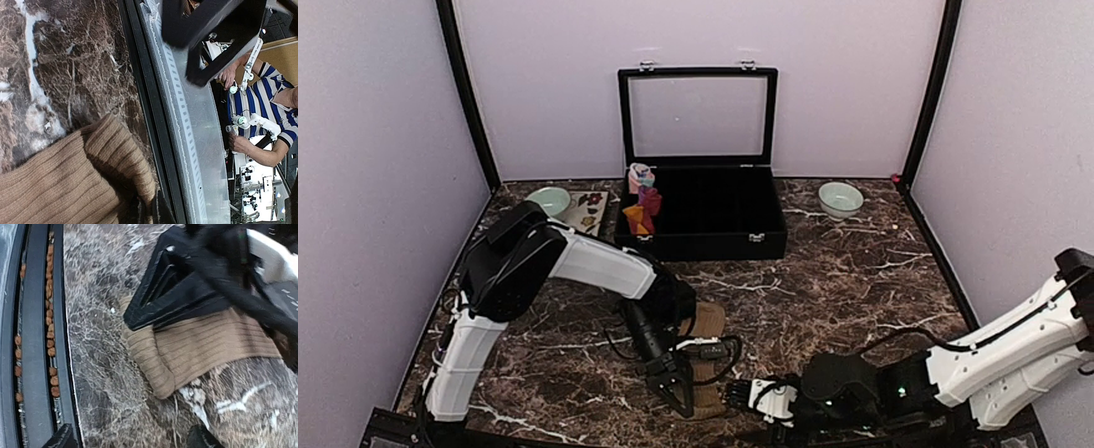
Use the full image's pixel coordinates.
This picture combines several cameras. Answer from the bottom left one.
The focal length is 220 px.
**Depth estimate for the sock near (202, 344), please. Roughly is fine.**
approx. 186 millimeters

**I'd like to know the distance between the point at (181, 315) and the point at (173, 245). Roughly is fine.**
approx. 54 millimeters

**What's the range from the camera to the point at (195, 418)? Roughly is fine.**
approx. 163 millimeters

**whats closer to the camera the point at (214, 349) or the point at (181, 315)**
the point at (181, 315)

**Work out how far the point at (173, 245) is from the camera's viewpoint. Roughly is fine.**
approx. 153 millimeters

**What depth does the camera see the point at (195, 346) at? Roughly is fine.**
approx. 182 millimeters

**What's the depth to the point at (258, 436)? Roughly is fine.**
approx. 165 millimeters

**distance from camera to the point at (36, 323)? Roughly is fine.**
approx. 167 millimeters

